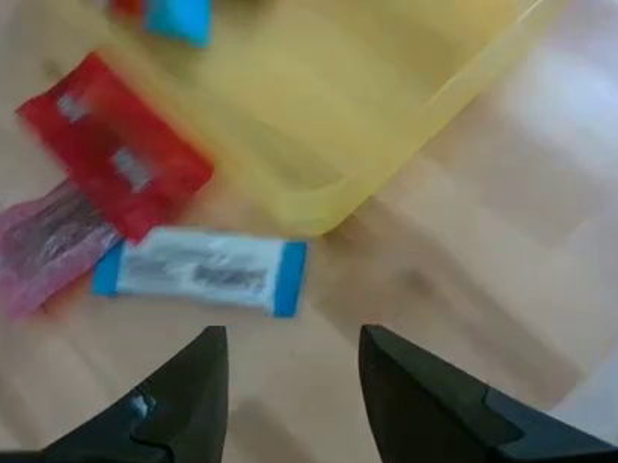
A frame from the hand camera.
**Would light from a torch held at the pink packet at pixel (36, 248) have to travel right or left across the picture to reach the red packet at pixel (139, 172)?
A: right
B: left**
A: right

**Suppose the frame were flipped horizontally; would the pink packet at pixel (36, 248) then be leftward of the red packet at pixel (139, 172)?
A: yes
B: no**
B: no

